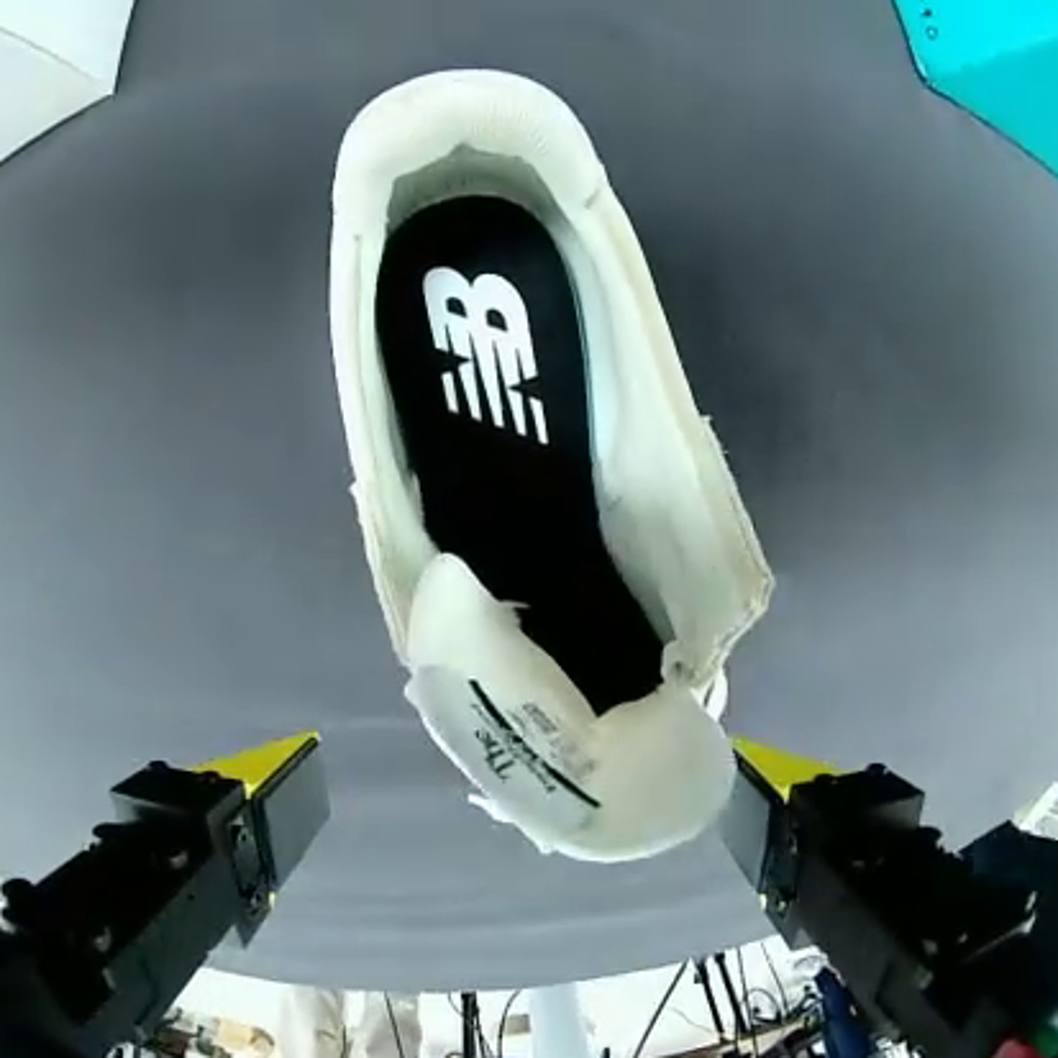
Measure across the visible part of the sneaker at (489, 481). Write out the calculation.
Real span ≈ 8.0 cm
Endpoints: (362, 524), (697, 412)
Span in pixels = √((697 - 362)² + (524 - 412)²) = 353 px
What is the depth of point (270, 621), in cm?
22.0
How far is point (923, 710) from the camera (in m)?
0.284
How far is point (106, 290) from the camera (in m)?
0.159
